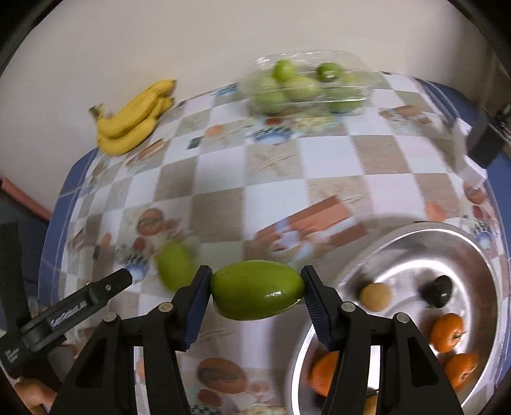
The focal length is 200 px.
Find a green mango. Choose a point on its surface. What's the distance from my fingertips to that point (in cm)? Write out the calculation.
Where the fingertips would meet: pixel (256, 273), depth: about 12.9 cm
Green mango: pixel (257, 289), depth: about 9.6 cm
Ahead = object depth - fingertip depth = 9.6 - 12.9 = -3.3 cm
Right of the fingertips: about 0.0 cm
Down from the fingertips: about -0.1 cm
Total distance = sqrt(ahead^2 + right^2 + down^2) = sqrt((-3.3)^2 + 0.0^2 + (-0.1)^2) = 3.3 cm
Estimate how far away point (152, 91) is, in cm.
28.2
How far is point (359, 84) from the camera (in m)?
0.173
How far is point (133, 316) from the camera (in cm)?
18.9
